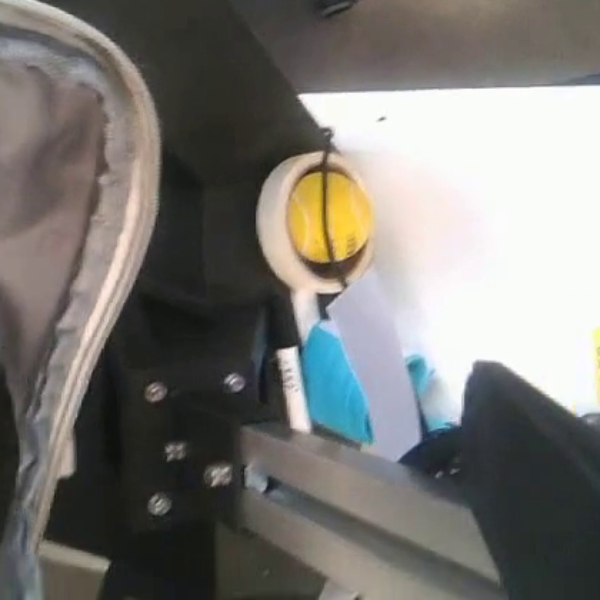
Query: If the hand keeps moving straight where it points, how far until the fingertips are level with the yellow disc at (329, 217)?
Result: Around 0.331 m forward.
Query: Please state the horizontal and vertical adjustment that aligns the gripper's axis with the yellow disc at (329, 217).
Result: You'd move 0.063 m to the right and 0.085 m down.
